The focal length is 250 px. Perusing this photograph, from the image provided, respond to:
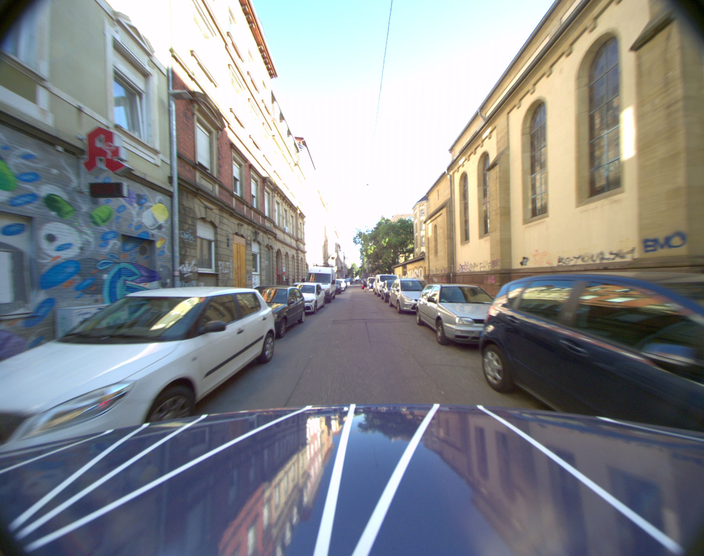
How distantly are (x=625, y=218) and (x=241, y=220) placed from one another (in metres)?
13.7

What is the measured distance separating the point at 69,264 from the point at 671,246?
1200 centimetres

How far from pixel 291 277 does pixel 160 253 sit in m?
14.3

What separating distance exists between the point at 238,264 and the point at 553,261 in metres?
12.9

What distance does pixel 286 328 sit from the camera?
7459mm

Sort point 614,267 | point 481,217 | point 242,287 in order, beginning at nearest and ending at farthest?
point 614,267 < point 242,287 < point 481,217

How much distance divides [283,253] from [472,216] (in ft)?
44.7

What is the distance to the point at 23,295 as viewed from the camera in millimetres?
4369

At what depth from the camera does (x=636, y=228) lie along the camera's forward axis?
5788 mm

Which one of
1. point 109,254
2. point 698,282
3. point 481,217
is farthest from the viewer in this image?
point 481,217

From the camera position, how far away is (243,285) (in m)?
12.6

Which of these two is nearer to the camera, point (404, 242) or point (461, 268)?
point (461, 268)

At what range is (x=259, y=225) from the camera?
14591mm

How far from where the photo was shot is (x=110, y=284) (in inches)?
228

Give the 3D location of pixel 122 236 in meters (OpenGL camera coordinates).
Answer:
(-5.70, 1.09, -6.11)

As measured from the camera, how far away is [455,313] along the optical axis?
5.65 meters

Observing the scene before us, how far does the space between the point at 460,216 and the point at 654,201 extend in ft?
36.1

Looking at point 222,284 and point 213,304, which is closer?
point 213,304

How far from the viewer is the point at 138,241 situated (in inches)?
258

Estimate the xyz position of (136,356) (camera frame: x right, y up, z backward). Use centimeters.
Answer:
(-217, -76, -247)

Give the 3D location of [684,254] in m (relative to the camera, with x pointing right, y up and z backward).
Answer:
(6.26, 0.50, -4.67)

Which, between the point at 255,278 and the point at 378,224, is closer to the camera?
the point at 255,278

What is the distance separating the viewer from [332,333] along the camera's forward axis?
7871 mm
